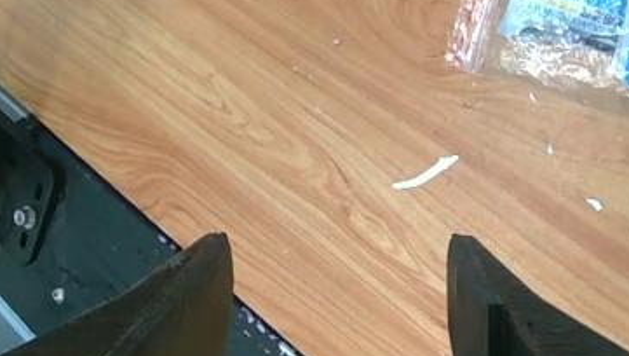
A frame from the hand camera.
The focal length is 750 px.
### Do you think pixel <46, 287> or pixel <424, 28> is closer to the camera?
Pixel <424, 28>.

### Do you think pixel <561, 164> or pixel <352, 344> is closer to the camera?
Pixel <561, 164>.

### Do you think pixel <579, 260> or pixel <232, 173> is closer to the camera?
Pixel <579, 260>.

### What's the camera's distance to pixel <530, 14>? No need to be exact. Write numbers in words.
Twenty-seven centimetres.

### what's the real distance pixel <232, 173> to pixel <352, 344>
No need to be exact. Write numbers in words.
Ten centimetres.

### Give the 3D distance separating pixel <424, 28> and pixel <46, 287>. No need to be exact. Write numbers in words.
Thirty centimetres.

